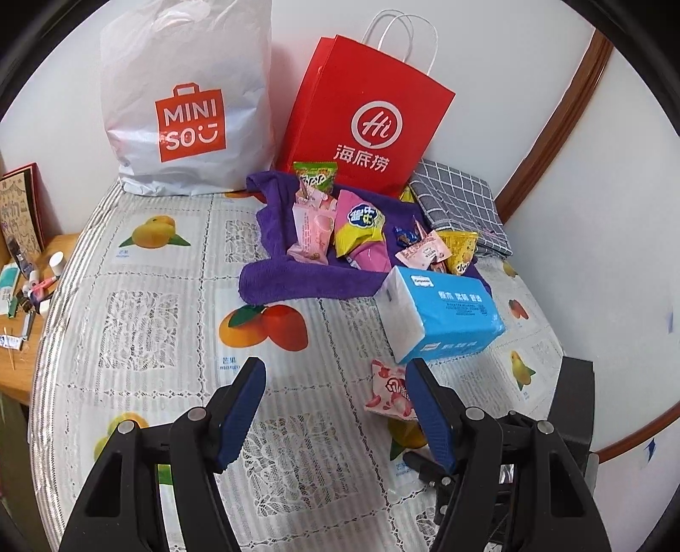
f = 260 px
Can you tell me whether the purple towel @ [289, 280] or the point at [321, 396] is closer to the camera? Going with the point at [321, 396].
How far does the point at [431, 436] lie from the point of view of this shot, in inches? It's about 3.1 inches away.
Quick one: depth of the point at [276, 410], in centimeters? Close to 18.9 centimeters.
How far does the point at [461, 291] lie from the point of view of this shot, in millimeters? Close to 282 millimeters.
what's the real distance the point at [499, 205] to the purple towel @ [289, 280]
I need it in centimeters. I get 77.8 centimeters.
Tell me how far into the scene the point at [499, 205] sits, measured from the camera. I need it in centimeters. About 69.3 centimeters from the camera.
